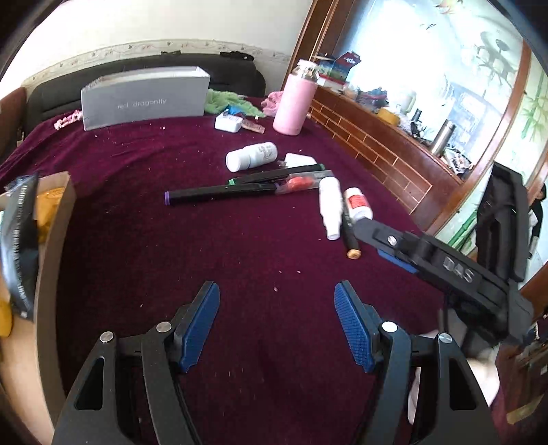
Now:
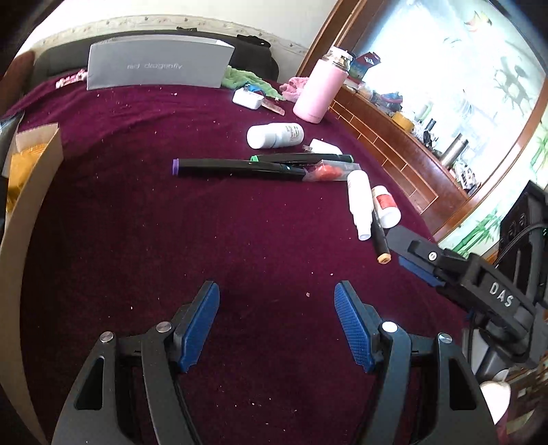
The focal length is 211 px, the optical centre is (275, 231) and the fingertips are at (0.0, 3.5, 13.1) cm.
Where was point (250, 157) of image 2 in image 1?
[228, 181]
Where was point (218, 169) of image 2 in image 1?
[201, 195]
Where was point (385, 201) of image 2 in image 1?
[355, 201]
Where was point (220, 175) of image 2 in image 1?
[205, 200]
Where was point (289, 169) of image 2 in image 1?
[261, 187]
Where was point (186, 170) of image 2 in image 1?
[176, 200]
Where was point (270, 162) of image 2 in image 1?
[245, 183]
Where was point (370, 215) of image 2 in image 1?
[339, 216]
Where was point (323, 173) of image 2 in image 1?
[293, 185]
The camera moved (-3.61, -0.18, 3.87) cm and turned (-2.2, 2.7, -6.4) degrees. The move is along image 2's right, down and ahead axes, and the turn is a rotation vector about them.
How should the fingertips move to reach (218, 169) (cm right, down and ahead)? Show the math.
In image 1: (201, 195)
Lens distortion: small
With the camera's turn undone = (201, 195) rotated by (2.2, -2.7, 6.4) degrees = (194, 177)
Disparity in x = 194 - 218 = -24 px
Pixels from centre = 194 - 275 = -81 px
Depth = (focal length * move right - pixels from centre * move ahead) / disparity = (211 * (-3.61) - (-81) * 3.87) / (-24) = (-761.71 - (-313.47)) / (-24) = -448.24 / (-24) = 18.7 cm
Right of the camera ~ -5.4 cm
Down from the camera ~ -5.8 cm
From the fingertips = (right, down, depth) - fingertips = (-5.4, -5.8, 18.7) - (0.0, 3.5, 13.1) = (-5.4, -9.3, 5.6) cm
If I closed now, would that point be between the fingertips? no
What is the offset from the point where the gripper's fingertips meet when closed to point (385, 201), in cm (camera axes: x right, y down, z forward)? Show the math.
In image 1: (355, 201)
Lens distortion: too large to triangulate
Estimated depth ~ 24.2 cm
Right of the camera ~ 14.1 cm
Down from the camera ~ -3.9 cm
From the fingertips = (right, down, depth) - fingertips = (14.1, -3.9, 24.2) - (0.0, 3.5, 13.1) = (14.1, -7.4, 11.1) cm
If I closed now, would that point be between the fingertips? no
